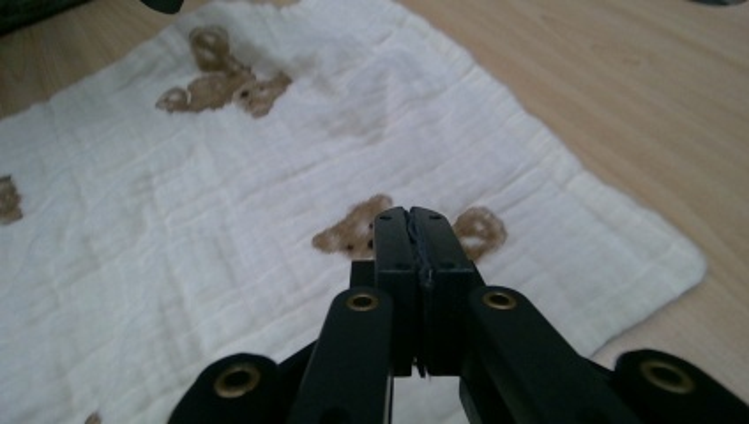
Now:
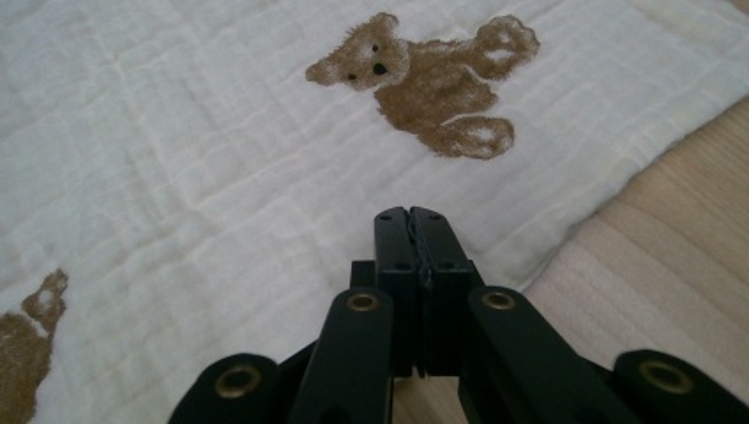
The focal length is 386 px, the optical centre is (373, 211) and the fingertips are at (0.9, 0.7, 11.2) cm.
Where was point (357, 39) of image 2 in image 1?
[357, 215]
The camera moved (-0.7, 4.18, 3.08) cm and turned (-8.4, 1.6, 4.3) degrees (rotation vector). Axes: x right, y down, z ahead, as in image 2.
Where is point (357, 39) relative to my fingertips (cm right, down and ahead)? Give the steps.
Match in image 1: (357, 215)
Lens distortion: small
Without the rotation = (357, 215) rotated by (8.4, -1.6, -4.3) degrees = (344, 160)
Disparity in y = 160 − 39 = 121 px
Pixels from centre = 160 − 211 = -51 px
Depth = (focal length × move down − pixels from centre × move ahead) ÷ disparity = (386 × 4.18 − (-51) × 3.08) ÷ 121 = (1613.48 − (-157.08)) ÷ 121 = 1770.56 ÷ 121 = 14.6 cm
Right of the camera = (x − centre x) × depth ÷ focal length = (357 − 373) × 14.6 ÷ 386 = -0.6 cm
Down from the camera = (y − centre y) × depth ÷ focal length = (39 − 211) × 14.6 ÷ 386 = -6.5 cm
Offset = (right, down, depth) − fingertips = (-0.6, -6.5, 14.6) − (0.9, 0.7, 11.2) = (-1.5, -7.2, 3.4) cm
Would the fingertips close on that exact spot? no
